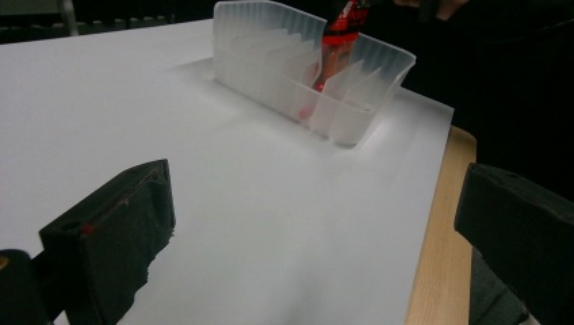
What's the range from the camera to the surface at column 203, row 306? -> 6.7 in
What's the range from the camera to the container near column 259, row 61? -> 13.1 in
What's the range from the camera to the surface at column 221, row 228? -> 8.5 in
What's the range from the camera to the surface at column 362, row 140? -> 14.1 in
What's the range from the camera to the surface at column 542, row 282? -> 2.5 in
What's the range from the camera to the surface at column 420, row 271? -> 9.4 in
